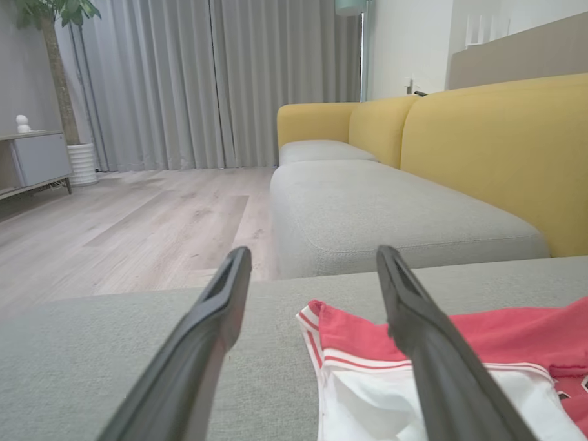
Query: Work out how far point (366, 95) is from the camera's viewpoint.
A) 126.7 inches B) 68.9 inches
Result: A
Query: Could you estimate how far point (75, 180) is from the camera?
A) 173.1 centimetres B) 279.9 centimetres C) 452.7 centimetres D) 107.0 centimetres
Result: B
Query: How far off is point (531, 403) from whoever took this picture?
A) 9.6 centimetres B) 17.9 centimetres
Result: B
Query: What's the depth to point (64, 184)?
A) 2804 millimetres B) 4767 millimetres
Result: A
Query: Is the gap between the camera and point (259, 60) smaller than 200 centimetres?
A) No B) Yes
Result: A
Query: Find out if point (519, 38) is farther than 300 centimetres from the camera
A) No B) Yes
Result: A
